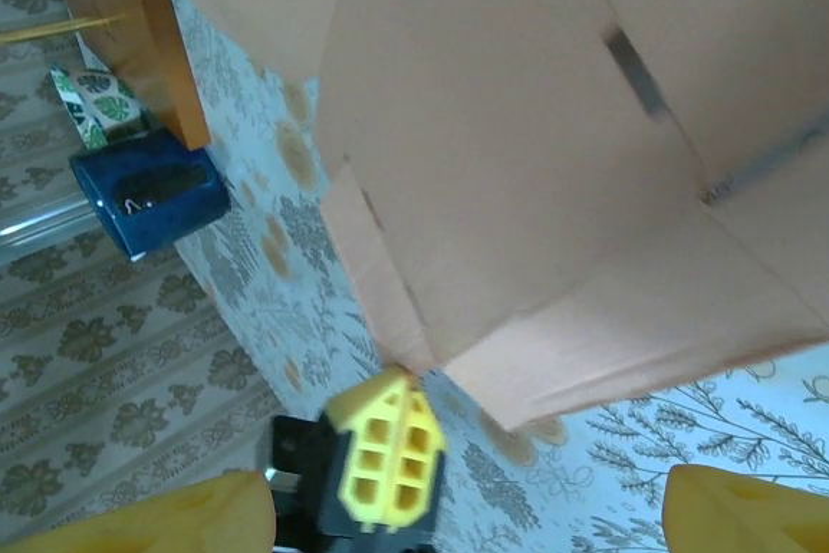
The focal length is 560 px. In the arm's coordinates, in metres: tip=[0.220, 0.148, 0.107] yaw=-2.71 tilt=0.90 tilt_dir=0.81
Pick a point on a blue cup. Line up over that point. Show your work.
Blue cup: at (153, 190)
Where the gripper would land: (754, 255)
Gap right in the picture ≈ -0.376 m
Gap up in the picture ≈ -0.130 m (measured in the arm's xy plane; from this camera angle, the point appears above the landing spot)
Picture right, in the arm's axes = (cos(yaw), sin(yaw)) = (cos(-2.71), sin(-2.71)) = (-0.908, -0.418)
Picture up, in the arm's axes = (-sin(yaw), cos(yaw)) = (0.418, -0.908)
Move = gap right × picture right + gap up × picture up = -0.376 × (-0.908, -0.418) + (-0.130) × (0.418, -0.908) = (0.287, 0.275) m
New position = tip + move = (0.220, 0.148) + (0.287, 0.275) = (0.507, 0.423) m
Length of the move = √(0.287² + 0.275²) = 0.397 m
Lined up already (within 0.02 m)? 0.397 ≥ 0.02, so no
